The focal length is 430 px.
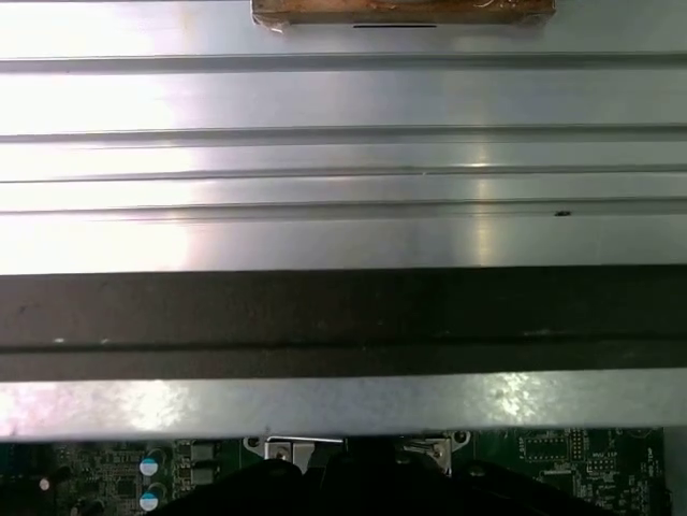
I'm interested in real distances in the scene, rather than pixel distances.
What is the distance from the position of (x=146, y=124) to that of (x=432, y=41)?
0.157 m

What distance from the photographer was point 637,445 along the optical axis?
196 millimetres

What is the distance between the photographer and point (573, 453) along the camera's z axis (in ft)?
0.641

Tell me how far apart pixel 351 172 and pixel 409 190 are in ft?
0.107

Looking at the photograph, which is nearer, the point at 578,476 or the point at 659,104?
the point at 578,476

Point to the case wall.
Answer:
(344,312)

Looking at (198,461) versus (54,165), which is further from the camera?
(54,165)

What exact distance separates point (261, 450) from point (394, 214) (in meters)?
0.135

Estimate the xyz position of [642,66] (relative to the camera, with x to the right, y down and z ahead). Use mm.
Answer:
(164, -107, 229)

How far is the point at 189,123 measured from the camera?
223 mm

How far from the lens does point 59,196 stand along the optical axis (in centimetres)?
22.6

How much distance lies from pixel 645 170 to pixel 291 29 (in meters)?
0.208

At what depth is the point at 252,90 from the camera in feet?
0.732

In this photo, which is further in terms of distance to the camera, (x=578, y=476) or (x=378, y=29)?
(x=378, y=29)

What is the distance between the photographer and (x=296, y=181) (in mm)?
228

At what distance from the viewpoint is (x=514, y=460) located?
0.195m

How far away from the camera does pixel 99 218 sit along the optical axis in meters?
0.228

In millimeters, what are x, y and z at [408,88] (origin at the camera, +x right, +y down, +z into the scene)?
(36, -92, 225)
